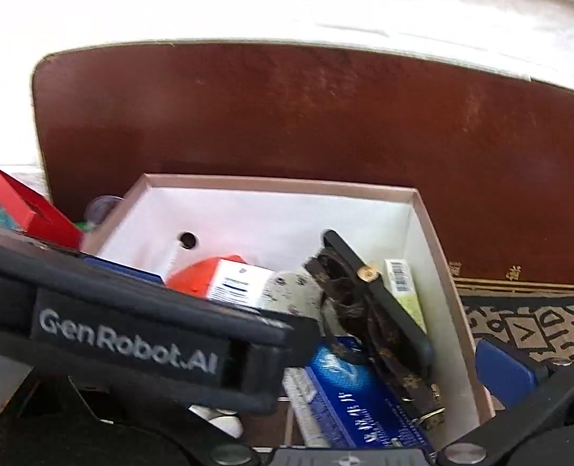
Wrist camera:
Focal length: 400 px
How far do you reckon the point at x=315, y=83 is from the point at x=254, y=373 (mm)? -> Looks like 293 millimetres.
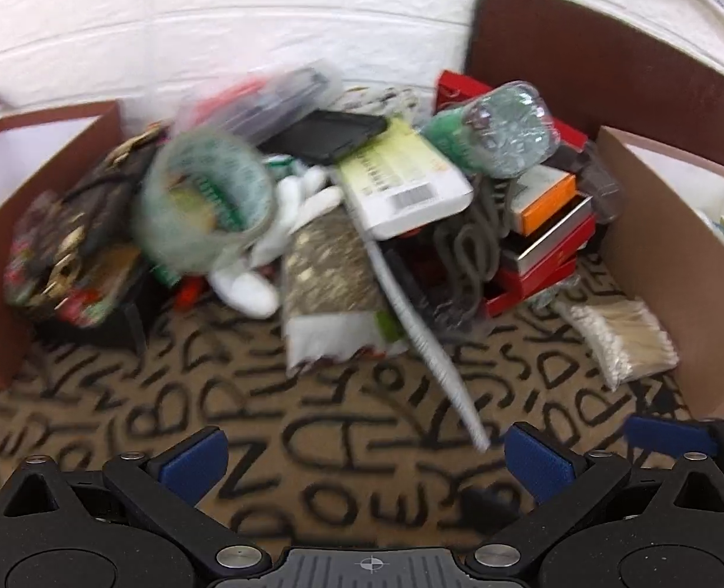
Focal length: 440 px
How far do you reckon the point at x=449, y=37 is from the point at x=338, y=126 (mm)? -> Looks like 171 millimetres.
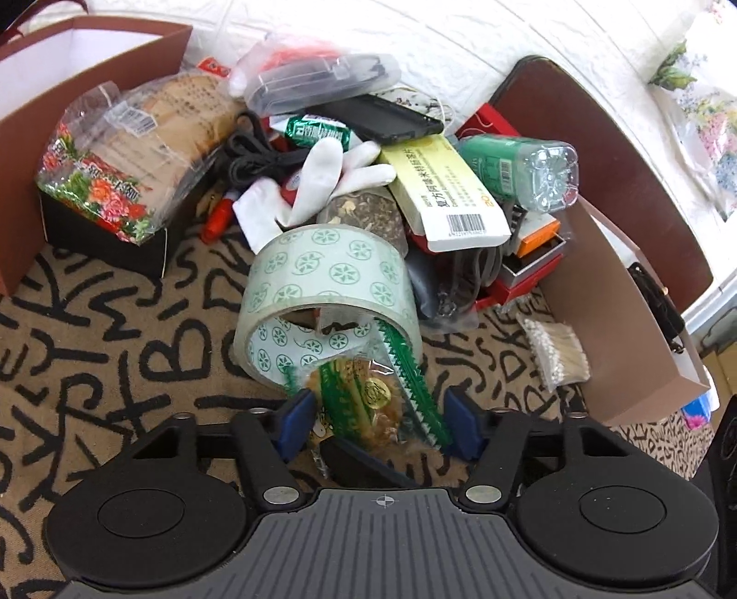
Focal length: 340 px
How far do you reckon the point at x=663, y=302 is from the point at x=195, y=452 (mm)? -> Looks like 606 millimetres.
